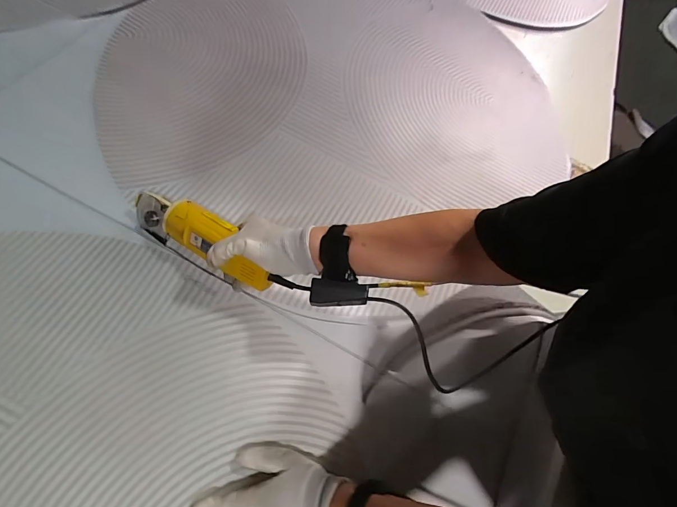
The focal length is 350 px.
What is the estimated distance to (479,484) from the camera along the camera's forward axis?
0.476 meters

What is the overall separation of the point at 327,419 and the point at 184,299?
26.1 centimetres

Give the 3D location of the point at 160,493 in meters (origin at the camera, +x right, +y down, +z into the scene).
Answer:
(-0.212, 0.287, 0.423)

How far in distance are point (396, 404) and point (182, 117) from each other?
2.010 feet

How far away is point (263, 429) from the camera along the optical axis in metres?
0.468

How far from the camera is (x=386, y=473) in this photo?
0.465 metres

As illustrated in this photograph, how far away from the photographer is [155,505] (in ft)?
1.372

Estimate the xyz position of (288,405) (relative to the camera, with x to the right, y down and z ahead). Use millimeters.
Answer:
(-69, 208, 484)

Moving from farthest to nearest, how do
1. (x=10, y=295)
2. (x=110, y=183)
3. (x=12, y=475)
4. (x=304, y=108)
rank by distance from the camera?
(x=304, y=108) > (x=110, y=183) > (x=10, y=295) > (x=12, y=475)

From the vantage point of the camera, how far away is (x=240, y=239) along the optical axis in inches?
17.21

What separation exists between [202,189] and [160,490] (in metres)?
0.438

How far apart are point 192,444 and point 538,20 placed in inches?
53.65

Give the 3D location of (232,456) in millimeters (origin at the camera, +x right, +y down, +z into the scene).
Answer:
(-135, 258, 450)

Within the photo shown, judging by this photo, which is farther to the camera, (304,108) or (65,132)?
(304,108)

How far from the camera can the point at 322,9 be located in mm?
1152

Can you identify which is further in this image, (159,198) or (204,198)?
(204,198)

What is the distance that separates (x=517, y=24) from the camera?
1.037 meters

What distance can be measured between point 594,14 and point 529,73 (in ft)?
1.516

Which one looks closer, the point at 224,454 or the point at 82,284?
the point at 224,454

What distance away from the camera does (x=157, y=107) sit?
63.7 cm

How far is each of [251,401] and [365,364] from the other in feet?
0.549

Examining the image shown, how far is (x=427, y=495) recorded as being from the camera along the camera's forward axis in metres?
0.466

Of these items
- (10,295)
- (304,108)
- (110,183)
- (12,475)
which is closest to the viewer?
(12,475)
